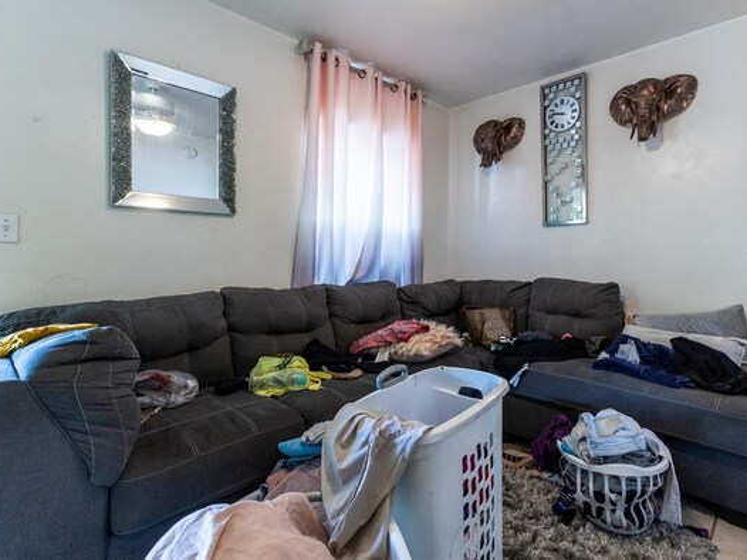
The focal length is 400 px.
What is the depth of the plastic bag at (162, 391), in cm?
162.2
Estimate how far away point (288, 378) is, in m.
1.81
